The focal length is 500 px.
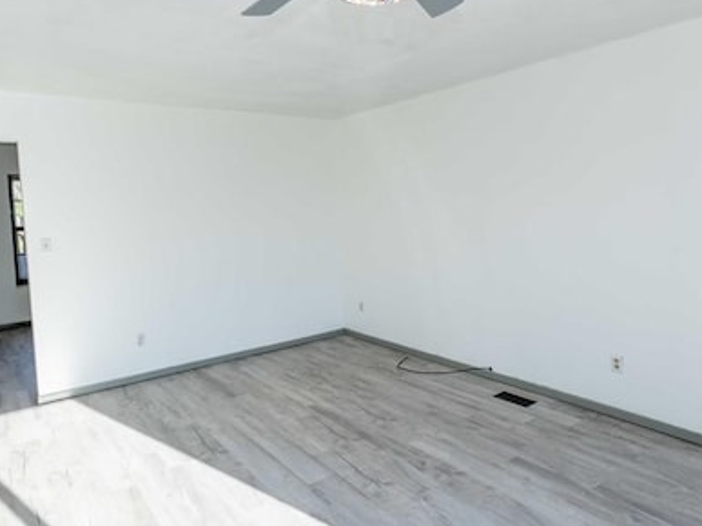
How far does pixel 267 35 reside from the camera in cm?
274

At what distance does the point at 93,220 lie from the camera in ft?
13.7

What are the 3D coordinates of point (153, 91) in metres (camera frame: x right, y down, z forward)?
(-1.57, -1.36, 3.93)

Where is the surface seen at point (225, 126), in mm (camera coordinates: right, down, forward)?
(-1208, -1326, 4800)

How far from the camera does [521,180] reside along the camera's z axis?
378 cm

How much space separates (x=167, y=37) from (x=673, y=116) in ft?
9.61

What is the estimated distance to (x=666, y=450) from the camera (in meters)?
2.96

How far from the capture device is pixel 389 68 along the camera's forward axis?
3.49 m

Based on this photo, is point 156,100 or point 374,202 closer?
point 156,100

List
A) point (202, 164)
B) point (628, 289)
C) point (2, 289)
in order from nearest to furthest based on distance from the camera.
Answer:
point (628, 289) < point (202, 164) < point (2, 289)

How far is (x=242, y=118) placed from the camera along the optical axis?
4.89m

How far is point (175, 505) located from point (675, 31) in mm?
3756

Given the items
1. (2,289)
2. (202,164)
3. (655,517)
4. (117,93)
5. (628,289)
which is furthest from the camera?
(2,289)

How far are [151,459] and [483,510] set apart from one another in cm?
192

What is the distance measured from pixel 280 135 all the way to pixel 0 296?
436cm

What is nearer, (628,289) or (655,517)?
(655,517)

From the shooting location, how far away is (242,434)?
133 inches

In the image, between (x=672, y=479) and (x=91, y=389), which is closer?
(x=672, y=479)

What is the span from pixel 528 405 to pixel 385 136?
2742 millimetres

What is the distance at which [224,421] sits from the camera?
3568 millimetres

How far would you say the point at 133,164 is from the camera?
4.33 metres

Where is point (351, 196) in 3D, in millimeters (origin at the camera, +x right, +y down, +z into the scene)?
(-4, -729, 5456)

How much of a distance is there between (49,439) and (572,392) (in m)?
3.58
